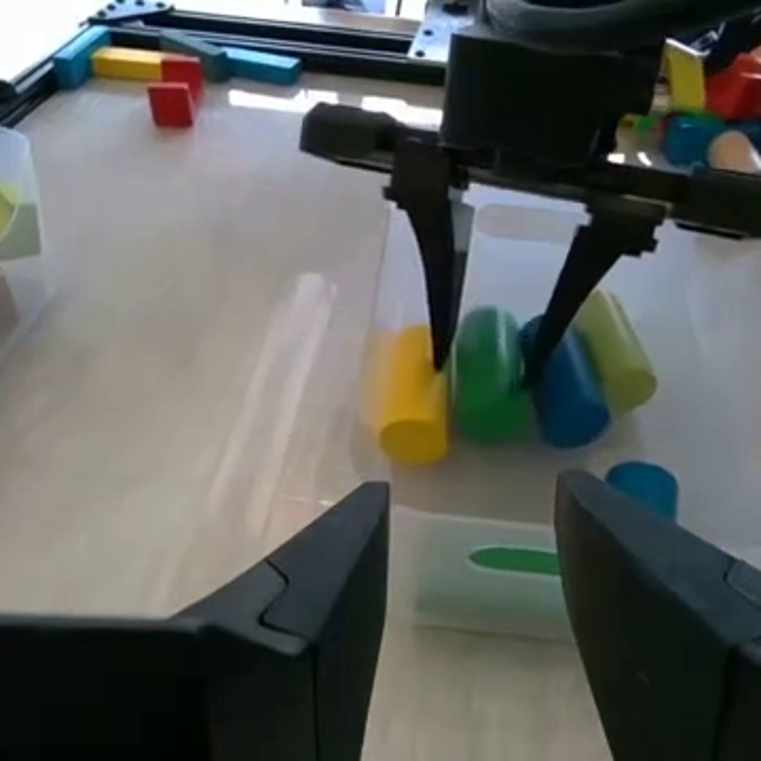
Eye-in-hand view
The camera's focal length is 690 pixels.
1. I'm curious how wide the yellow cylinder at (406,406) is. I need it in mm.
That'd be about 33 mm.
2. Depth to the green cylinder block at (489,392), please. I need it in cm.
The camera is 29.1 cm from the green cylinder block at (489,392).
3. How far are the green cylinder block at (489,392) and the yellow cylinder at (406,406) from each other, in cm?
I'd say 3.6 cm.
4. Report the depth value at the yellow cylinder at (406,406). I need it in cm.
About 28.4 cm.
